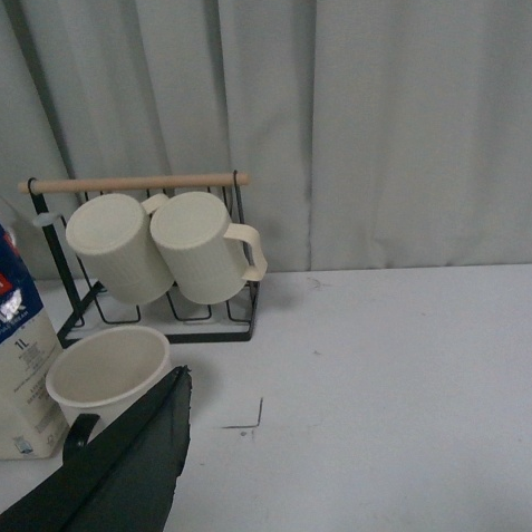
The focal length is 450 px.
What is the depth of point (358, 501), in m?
0.345
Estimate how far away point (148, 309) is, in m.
0.553
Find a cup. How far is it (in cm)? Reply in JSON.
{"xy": [107, 230], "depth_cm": 41.4}
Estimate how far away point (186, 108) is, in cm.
48.8
